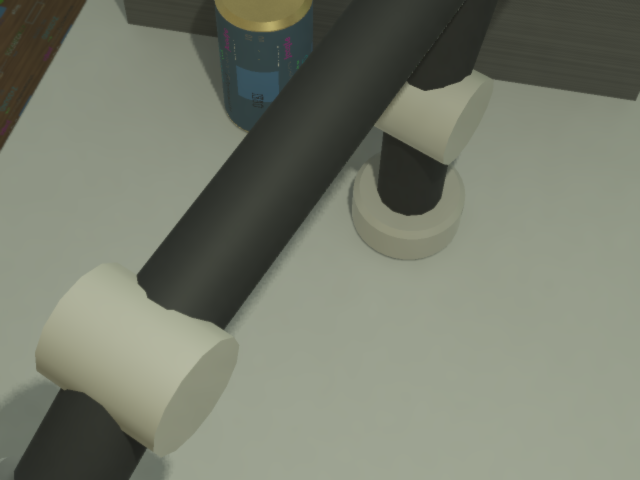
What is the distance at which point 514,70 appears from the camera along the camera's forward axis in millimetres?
830

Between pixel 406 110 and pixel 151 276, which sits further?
pixel 406 110

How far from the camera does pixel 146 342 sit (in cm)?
44.0

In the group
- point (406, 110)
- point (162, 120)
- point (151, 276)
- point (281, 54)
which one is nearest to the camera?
point (151, 276)

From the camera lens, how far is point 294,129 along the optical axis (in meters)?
0.49

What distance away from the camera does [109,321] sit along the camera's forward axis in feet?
1.46

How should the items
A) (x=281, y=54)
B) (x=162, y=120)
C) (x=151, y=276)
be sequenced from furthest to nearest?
(x=162, y=120), (x=281, y=54), (x=151, y=276)

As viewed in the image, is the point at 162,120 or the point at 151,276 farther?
the point at 162,120

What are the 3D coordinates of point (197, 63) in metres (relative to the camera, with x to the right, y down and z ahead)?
(-0.095, -0.137, 0.847)

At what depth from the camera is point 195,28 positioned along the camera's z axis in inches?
33.73

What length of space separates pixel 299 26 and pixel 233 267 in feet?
0.97

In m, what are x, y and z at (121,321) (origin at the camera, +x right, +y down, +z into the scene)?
(-0.081, 0.033, 0.445)

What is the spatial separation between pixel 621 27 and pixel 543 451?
304 millimetres

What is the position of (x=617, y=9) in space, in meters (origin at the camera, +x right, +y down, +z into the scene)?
(0.206, -0.160, 0.758)

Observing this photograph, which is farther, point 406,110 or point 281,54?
point 281,54

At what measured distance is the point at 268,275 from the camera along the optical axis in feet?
2.47

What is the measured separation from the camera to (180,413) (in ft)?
1.48

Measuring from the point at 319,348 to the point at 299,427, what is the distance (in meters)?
0.06

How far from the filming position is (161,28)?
0.86 metres

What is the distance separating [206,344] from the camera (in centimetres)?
44.3

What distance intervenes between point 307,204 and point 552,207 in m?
0.34

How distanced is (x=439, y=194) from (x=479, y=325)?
9.2 centimetres

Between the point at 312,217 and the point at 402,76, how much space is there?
0.871ft
